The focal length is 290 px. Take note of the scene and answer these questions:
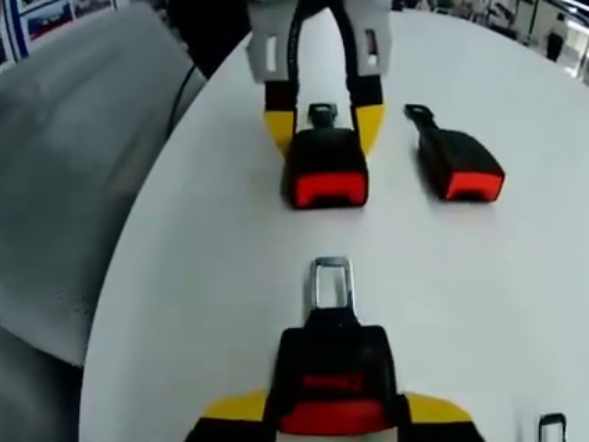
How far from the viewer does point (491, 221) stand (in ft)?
0.58

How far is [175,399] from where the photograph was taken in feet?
0.40

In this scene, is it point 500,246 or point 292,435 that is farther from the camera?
point 500,246

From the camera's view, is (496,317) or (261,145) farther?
(261,145)

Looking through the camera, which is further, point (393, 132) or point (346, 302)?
point (393, 132)

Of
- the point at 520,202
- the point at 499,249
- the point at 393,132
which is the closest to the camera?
the point at 499,249

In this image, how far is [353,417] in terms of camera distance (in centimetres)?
9.3

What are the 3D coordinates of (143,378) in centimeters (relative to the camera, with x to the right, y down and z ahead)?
(-8.6, 8.2, 13.0)

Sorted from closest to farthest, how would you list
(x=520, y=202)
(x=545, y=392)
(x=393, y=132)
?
(x=545, y=392)
(x=520, y=202)
(x=393, y=132)

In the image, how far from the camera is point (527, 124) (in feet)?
0.93

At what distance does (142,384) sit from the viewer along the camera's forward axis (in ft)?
0.42

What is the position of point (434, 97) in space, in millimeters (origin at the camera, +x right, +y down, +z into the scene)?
(168, -161, 317)

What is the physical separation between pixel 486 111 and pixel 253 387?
15.13 inches

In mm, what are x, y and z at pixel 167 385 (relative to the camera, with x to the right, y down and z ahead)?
(-70, 83, 127)

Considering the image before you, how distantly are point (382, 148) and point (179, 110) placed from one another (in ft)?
0.95

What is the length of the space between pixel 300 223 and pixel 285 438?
128 millimetres

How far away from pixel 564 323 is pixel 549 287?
0.091 ft

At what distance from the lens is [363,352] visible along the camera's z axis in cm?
11.3

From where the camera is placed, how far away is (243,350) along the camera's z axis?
137mm

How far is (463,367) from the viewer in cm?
11.6

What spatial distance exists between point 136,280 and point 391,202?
182mm

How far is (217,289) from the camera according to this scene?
0.538ft

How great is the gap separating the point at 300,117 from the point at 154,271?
20.3 centimetres
